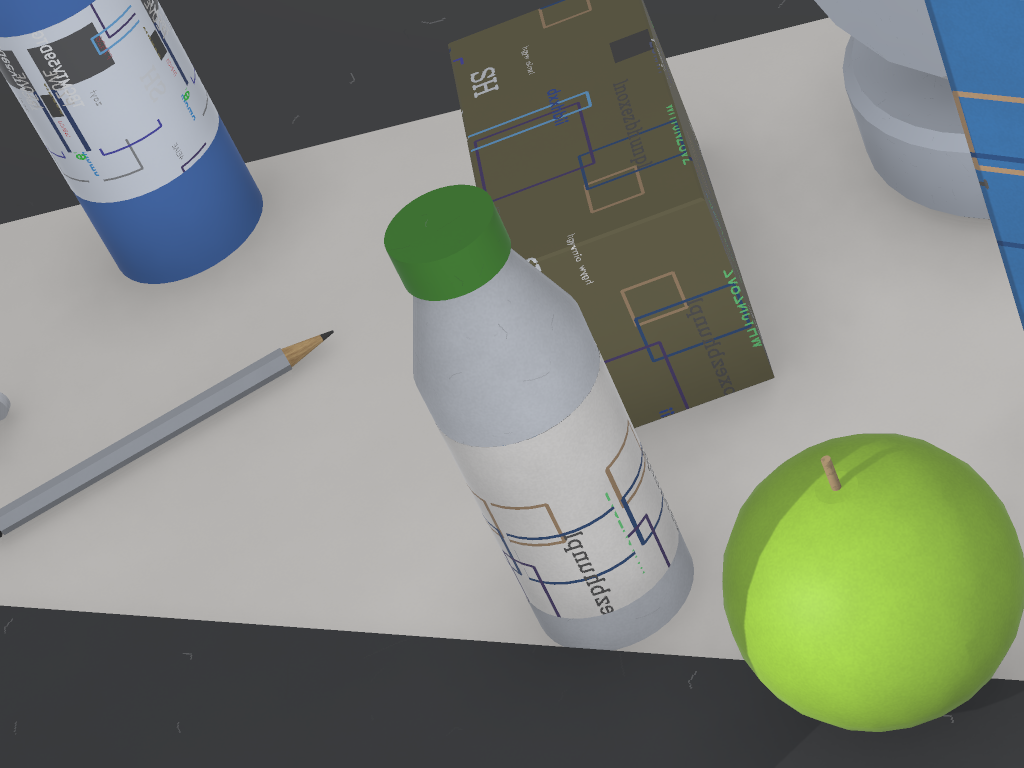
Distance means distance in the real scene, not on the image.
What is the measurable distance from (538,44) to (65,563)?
22.9cm

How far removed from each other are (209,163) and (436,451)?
0.167 m

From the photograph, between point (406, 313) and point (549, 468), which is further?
point (406, 313)

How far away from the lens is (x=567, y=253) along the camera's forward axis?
0.737 metres

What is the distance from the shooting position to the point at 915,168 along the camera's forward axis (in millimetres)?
794

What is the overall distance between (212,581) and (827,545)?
9.87 inches

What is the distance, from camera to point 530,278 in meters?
0.658

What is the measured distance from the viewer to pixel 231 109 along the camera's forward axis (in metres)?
1.145

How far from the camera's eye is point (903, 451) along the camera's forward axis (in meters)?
0.636

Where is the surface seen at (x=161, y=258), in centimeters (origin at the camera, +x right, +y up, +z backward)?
(-12.7, 4.6, -92.2)

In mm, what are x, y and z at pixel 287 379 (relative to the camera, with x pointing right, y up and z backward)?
(-76, 2, -863)

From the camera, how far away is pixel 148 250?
92.0 centimetres

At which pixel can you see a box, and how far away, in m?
[611,197], 0.746 m

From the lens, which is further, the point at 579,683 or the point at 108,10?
the point at 108,10

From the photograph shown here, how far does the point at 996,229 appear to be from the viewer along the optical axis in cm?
64.2

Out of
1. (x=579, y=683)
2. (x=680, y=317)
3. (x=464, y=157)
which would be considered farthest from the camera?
(x=464, y=157)

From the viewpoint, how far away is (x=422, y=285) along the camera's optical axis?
644 mm

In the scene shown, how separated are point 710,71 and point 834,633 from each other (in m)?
0.337
